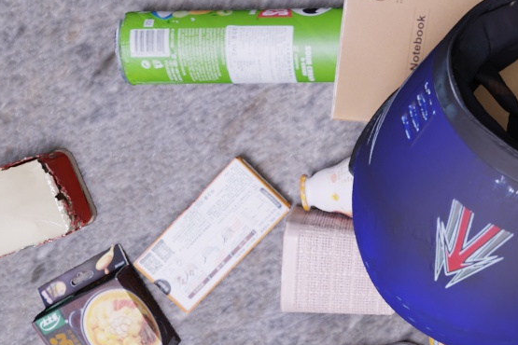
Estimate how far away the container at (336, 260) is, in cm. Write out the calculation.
Opposite edges: (280, 307), (391, 308)
Actual size across the line of sight ≈ 10.8 cm
Size in the image = sqrt((391 - 280)^2 + (308 - 307)^2) = 111 px
Focal length ≈ 860 px
Depth = focal length * actual size / size in the image = 860 * 10.8 / 111 = 83.7 cm
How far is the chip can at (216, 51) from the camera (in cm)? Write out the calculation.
Opposite edges: (116, 45), (338, 44)
Actual size across the line of sight ≈ 20.6 cm
Size in the image = sqrt((338 - 116)^2 + (45 - 44)^2) = 222 px
Depth = focal length * actual size / size in the image = 860 * 20.6 / 222 = 79.8 cm
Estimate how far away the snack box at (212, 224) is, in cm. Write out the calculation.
Opposite edges: (265, 180), (159, 289)
Actual size across the line of sight ≈ 15.3 cm
Size in the image = sqrt((265 - 159)^2 + (289 - 180)^2) = 152 px
Depth = focal length * actual size / size in the image = 860 * 15.3 / 152 = 86.6 cm
